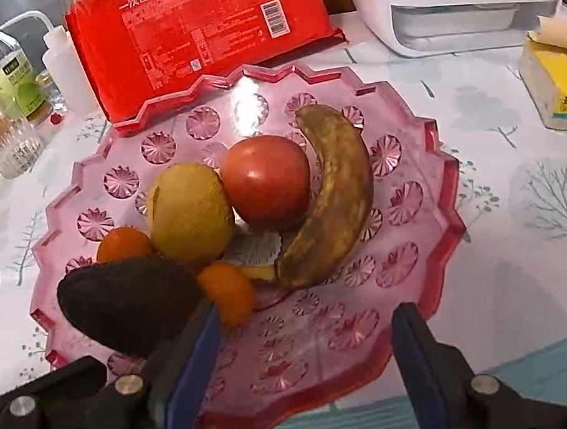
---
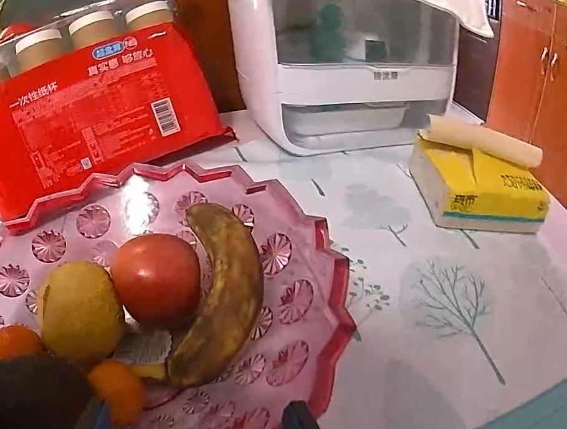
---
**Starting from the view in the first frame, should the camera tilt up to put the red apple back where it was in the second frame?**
yes

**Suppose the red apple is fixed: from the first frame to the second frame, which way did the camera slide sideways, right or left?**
right

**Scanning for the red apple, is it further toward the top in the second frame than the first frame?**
no

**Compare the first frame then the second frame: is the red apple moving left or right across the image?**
left

